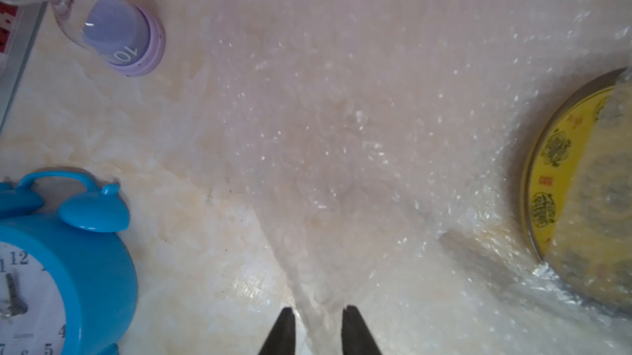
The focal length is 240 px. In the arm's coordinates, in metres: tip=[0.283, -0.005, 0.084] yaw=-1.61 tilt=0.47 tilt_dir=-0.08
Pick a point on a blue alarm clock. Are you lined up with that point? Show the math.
Blue alarm clock: pixel (42, 289)
Spot straight below the gripper: (314, 262)
Error right in the picture ≈ -0.157 m
Error up in the picture ≈ -0.003 m
Picture right, in the arm's axes = (cos(yaw), sin(yaw)) = (cos(-1.61), sin(-1.61)) = (-0.039, -0.999)
Picture up, in the arm's axes = (-sin(yaw), cos(yaw)) = (0.999, -0.039)
Move = error right × picture right + error up × picture up = -0.157 × (-0.039, -0.999) + (-0.003) × (0.999, -0.039) = (0.003, 0.157) m
New position = tip + move = (0.283, -0.005) + (0.003, 0.157) = (0.286, 0.152) m
Distance to move = √(0.003² + 0.157²) = 0.157 m
Lined up (within 0.02 m)? 0.157 ≥ 0.02, so no
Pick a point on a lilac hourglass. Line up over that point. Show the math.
Lilac hourglass: pixel (122, 35)
Spot straight below the gripper: (314, 262)
Error right in the picture ≈ -0.119 m
Error up in the picture ≈ 0.139 m
Picture right, in the arm's axes = (cos(yaw), sin(yaw)) = (cos(-1.61), sin(-1.61)) = (-0.039, -0.999)
Picture up, in the arm's axes = (-sin(yaw), cos(yaw)) = (0.999, -0.039)
Move = error right × picture right + error up × picture up = -0.119 × (-0.039, -0.999) + 0.139 × (0.999, -0.039) = (0.144, 0.113) m
New position = tip + move = (0.283, -0.005) + (0.144, 0.113) = (0.427, 0.108) m
Distance to move = √(0.144² + 0.113²) = 0.183 m
Lined up to begin with (within 0.02 m)? 0.183 ≥ 0.02, so no
